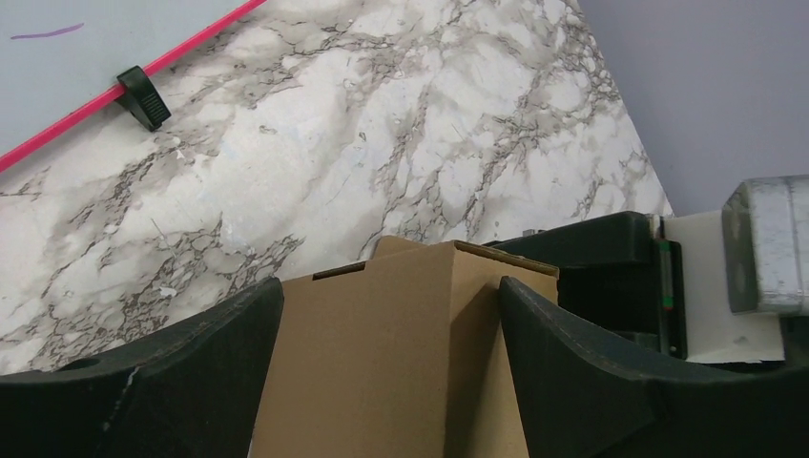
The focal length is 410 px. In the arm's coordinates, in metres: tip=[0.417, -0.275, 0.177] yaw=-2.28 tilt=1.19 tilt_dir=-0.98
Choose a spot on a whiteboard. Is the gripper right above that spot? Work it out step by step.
Whiteboard: at (72, 42)
Spot straight below the gripper: (341, 294)
Offset right in the image ≈ -0.116 m
Offset up in the image ≈ 0.118 m
Image right, in the arm's axes = (cos(yaw), sin(yaw)) = (cos(-2.28), sin(-2.28)) = (-0.651, -0.759)
Image up, in the arm's axes = (-sin(yaw), cos(yaw)) = (0.759, -0.651)
Move = offset right × image right + offset up × image up = -0.116 × (-0.651, -0.759) + 0.118 × (0.759, -0.651) = (0.165, 0.011) m
Goal = tip + move = (0.417, -0.275) + (0.165, 0.011) = (0.582, -0.264) m
Length of the move = √(0.165² + 0.011²) = 0.165 m
Lined up (within 0.02 m)? 0.165 ≥ 0.02, so no
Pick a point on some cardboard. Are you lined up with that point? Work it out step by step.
Cardboard: at (388, 385)
Spot straight below the gripper: (341, 294)
Offset right in the image ≈ 0.002 m
Offset up in the image ≈ -0.035 m
Image right, in the arm's axes = (cos(yaw), sin(yaw)) = (cos(-2.28), sin(-2.28)) = (-0.651, -0.759)
Image up, in the arm's axes = (-sin(yaw), cos(yaw)) = (0.759, -0.651)
Move = offset right × image right + offset up × image up = 0.002 × (-0.651, -0.759) + (-0.035) × (0.759, -0.651) = (-0.028, 0.021) m
Goal = tip + move = (0.417, -0.275) + (-0.028, 0.021) = (0.389, -0.254) m
Length of the move = √((-0.028)² + 0.021²) = 0.035 m
Lined up (within 0.02 m)? 0.035 ≥ 0.02, so no
